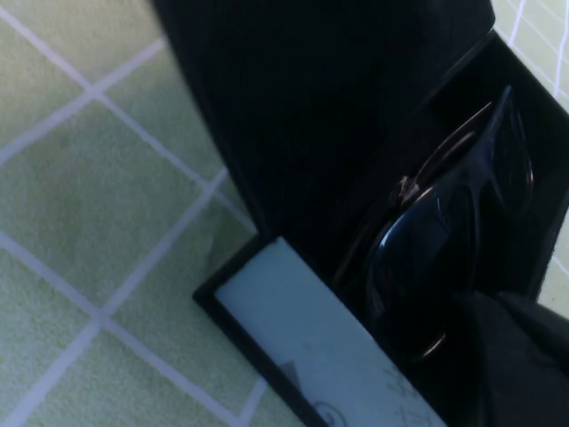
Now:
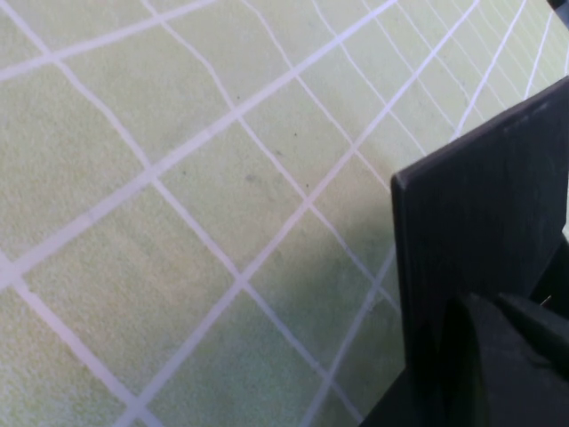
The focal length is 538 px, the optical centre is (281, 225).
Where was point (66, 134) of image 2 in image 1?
out of view
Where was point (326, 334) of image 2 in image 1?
[210, 149]
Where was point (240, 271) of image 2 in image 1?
[92, 83]
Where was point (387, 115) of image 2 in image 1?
out of view
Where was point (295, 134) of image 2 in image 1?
out of view
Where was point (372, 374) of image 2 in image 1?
hidden
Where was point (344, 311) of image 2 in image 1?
hidden
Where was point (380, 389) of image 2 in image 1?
hidden
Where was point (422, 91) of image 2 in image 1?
out of view
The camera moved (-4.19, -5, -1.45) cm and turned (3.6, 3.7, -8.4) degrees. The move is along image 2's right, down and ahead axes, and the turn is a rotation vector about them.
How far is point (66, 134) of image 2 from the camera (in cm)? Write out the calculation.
Same point in image 1: out of view, so can't triangulate
Estimated depth: about 14.0 cm
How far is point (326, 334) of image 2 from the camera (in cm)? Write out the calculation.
Same point in image 1: (210, 149)
Lens distortion: small
Without the rotation = (210, 149) rotated by (-3.6, -3.7, 8.4) degrees = (185, 170)
Disparity in y = 170 - 334 = -164 px
Pixels from centre = 170 - 225 = -55 px
Depth = (focal length * move down - pixels from centre * move ahead) / disparity = (538 * (-5) - (-55) * (-1.45)) / (-164) = (-2690 - 79.75) / (-164) = -2769.75 / (-164) = 16.9 cm
